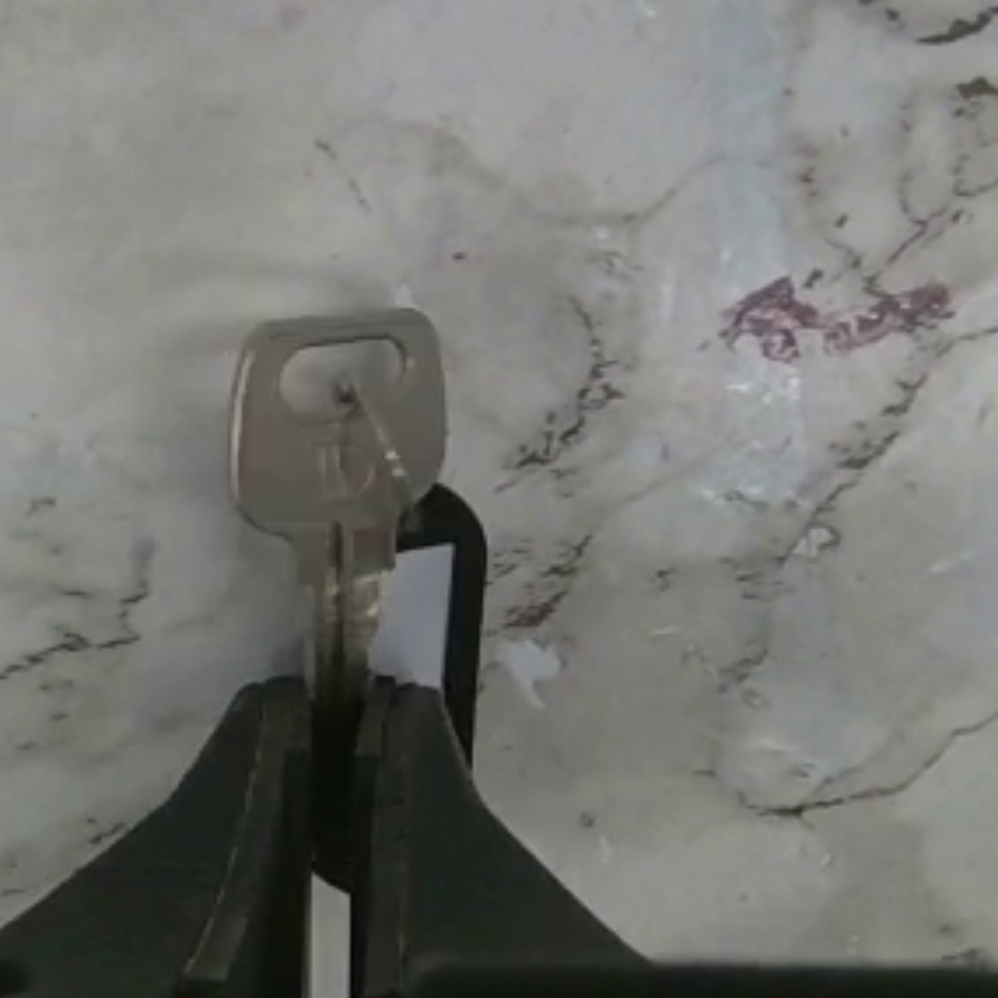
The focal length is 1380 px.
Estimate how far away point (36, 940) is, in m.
0.079
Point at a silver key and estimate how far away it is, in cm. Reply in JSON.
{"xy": [330, 481], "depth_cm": 13.9}
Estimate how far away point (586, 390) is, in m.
0.146
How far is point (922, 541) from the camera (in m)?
0.158
